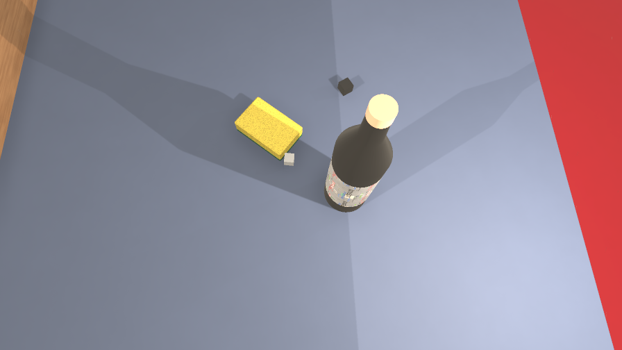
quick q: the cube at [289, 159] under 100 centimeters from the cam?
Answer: yes
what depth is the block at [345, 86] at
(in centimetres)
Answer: 69.4 centimeters
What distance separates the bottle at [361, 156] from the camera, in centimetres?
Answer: 43.5 centimeters
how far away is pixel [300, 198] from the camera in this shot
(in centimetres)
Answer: 64.4 centimeters
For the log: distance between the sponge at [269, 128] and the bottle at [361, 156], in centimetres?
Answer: 25.9 centimeters
